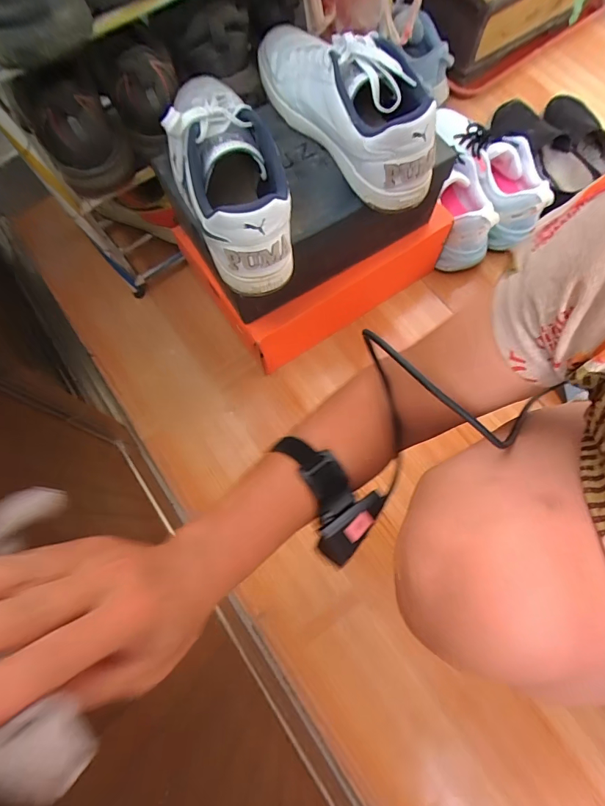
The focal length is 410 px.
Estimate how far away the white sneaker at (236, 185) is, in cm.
43.6
